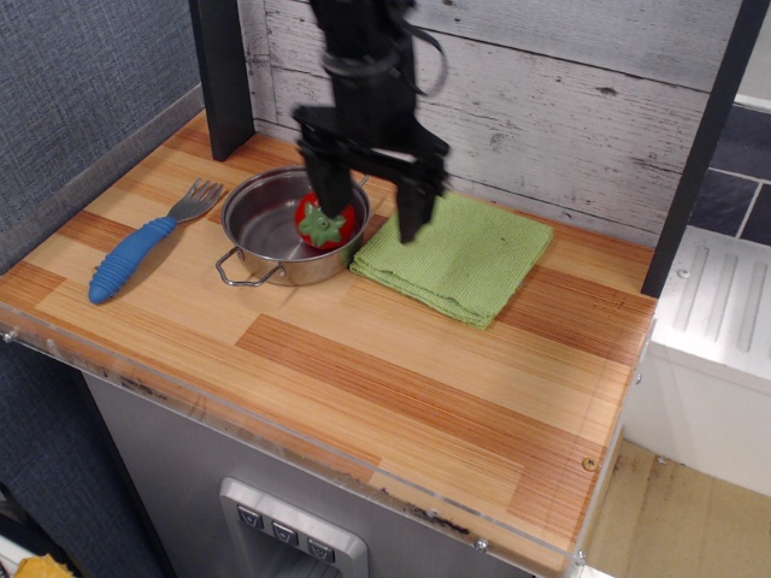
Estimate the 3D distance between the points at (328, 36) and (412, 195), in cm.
9.5
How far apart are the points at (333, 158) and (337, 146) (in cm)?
0.8
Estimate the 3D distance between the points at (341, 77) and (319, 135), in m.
0.06
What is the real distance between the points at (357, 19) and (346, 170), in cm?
11.7
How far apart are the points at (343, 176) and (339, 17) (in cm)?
11.7
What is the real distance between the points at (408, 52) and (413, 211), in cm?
8.6
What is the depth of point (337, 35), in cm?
36.8
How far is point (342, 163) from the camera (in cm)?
43.6
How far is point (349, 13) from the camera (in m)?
0.36
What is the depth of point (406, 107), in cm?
41.6
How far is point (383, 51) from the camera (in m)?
0.38
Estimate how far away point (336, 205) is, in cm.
46.4
